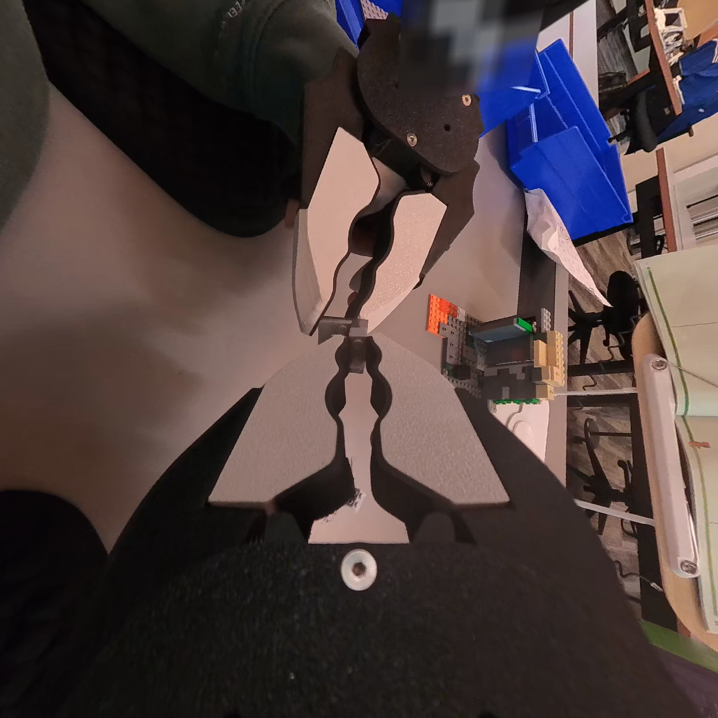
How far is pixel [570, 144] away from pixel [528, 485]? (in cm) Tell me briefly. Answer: distance from pixel [570, 144] to pixel [528, 485] is roughly 61.5 cm
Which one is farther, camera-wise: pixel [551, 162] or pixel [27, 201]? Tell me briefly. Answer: Measured from the camera, the farther of pixel [551, 162] and pixel [27, 201] is pixel [551, 162].
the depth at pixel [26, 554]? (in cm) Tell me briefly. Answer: The z-distance from the camera to pixel [26, 554] is 14.4 cm.
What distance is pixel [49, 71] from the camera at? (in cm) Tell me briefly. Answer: From where the picture was taken, pixel [49, 71] is about 18.3 cm away.
